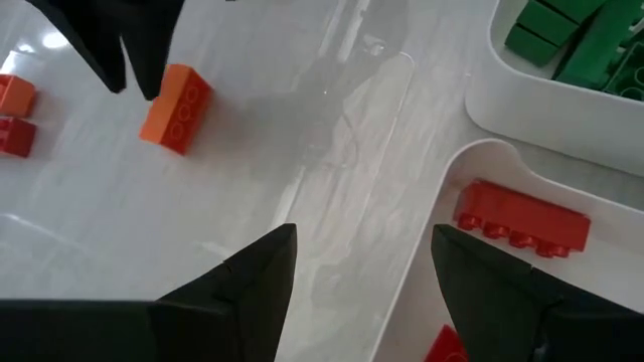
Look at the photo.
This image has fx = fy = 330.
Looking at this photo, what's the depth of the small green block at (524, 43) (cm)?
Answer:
Approximately 23.0cm.
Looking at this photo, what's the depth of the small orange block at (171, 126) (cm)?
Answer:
Approximately 24.2cm.
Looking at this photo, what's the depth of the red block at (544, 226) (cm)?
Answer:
Approximately 18.2cm.
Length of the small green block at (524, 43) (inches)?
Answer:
About 1.3in.
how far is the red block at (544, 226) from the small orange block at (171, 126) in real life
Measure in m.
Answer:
roughly 0.255m
